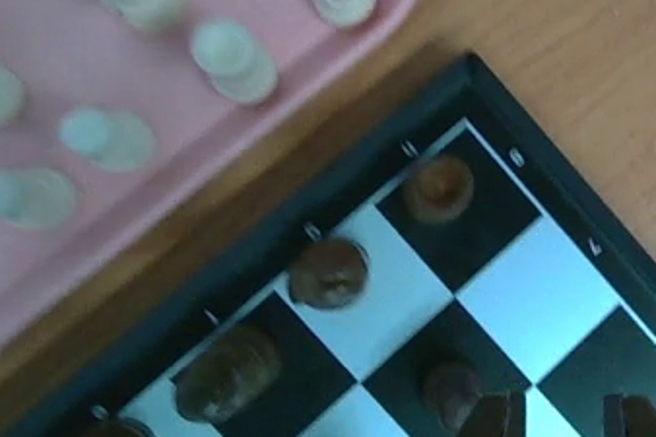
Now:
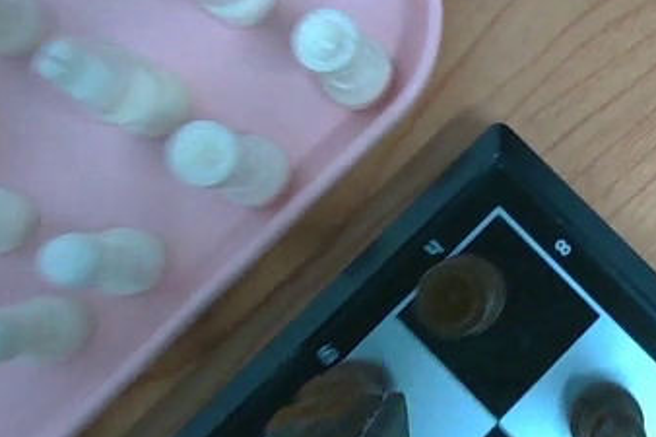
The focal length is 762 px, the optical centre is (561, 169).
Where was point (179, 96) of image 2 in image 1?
out of view
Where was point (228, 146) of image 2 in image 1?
[246, 46]
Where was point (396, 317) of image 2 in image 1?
[374, 205]
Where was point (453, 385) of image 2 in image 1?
[418, 264]
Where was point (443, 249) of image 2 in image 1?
[416, 150]
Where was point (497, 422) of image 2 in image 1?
[454, 296]
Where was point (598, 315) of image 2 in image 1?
[541, 215]
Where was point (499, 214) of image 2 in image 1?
[467, 126]
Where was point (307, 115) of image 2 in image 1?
[295, 28]
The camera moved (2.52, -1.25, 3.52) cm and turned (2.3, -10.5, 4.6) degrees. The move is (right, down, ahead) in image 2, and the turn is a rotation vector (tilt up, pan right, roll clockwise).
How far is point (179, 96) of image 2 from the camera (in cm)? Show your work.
In image 1: out of view, so can't triangulate
Depth by eye ≈ 17.7 cm
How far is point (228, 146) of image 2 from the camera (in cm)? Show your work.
In image 1: (246, 46)
Lens distortion: small
Corrected for the turn = (246, 46) rotated by (-2.3, 10.5, -4.6) degrees = (394, 102)
Shift in x = 394 - 228 = 166 px
Pixels from centre = 394 - 561 = -167 px
Depth = (focal length · move right - pixels from centre · move ahead) / shift = (762 · 2.52 - (-167) · 3.52) / 166 = (1920.24 - (-587.84)) / 166 = 2508.08 / 166 = 15.1 cm
